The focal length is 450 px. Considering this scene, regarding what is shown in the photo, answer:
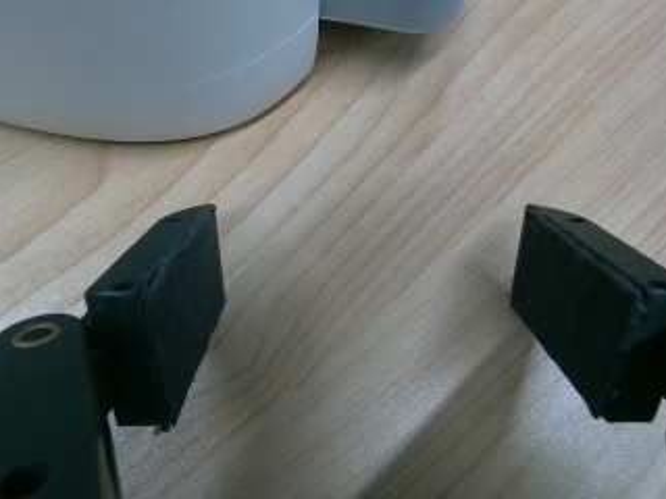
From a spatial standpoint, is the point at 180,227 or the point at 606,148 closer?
the point at 180,227

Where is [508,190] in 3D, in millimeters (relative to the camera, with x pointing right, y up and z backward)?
(46, 16, -118)

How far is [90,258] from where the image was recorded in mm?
110

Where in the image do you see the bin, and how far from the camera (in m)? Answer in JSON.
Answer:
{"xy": [161, 63], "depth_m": 0.098}

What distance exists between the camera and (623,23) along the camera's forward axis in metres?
0.146

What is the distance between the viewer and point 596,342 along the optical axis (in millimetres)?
69

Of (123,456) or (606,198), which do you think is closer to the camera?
(123,456)

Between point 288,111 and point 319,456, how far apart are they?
9.0 centimetres

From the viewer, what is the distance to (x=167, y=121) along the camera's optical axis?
113 mm

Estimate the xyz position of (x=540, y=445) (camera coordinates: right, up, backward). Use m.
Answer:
(0.042, -0.040, -0.091)

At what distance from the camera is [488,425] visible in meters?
0.093

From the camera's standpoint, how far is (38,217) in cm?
11.5

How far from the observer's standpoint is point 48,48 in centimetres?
9.4

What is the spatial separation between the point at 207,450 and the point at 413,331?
5.0cm

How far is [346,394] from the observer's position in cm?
9.6

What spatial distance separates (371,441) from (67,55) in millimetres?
103

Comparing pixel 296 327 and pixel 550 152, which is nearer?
pixel 296 327
